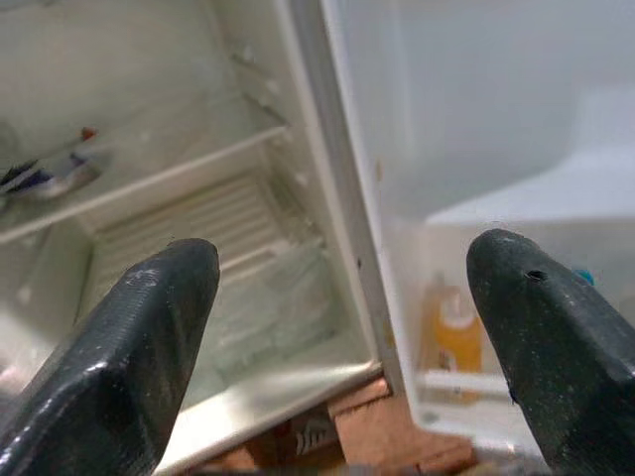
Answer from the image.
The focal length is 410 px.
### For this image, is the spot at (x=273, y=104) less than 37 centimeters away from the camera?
No

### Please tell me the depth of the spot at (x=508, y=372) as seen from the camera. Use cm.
Roughly 8.3 centimeters

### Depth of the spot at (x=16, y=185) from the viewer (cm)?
Roughly 48.2 centimeters

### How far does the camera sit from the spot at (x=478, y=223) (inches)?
Roughly 12.3 inches

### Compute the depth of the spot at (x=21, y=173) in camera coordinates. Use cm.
Roughly 50.4 centimeters

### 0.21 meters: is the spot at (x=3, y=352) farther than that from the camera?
Yes

